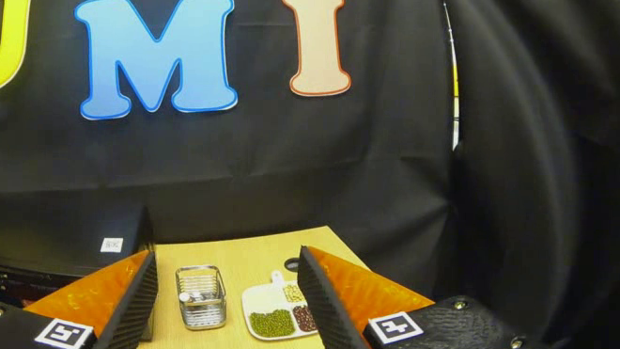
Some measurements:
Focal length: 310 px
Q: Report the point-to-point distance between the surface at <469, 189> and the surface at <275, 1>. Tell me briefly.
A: Estimated: 72.2 cm.
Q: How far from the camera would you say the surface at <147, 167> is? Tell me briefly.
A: It's about 57.8 cm away.
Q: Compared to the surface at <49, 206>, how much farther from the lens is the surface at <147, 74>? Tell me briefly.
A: 11.9 cm behind.
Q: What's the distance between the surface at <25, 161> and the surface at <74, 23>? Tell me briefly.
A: Just about 37.1 cm.
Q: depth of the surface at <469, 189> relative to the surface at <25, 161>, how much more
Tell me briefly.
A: Close to 30.1 cm.
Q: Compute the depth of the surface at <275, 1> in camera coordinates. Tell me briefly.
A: The surface at <275, 1> sits about 56.8 cm away.
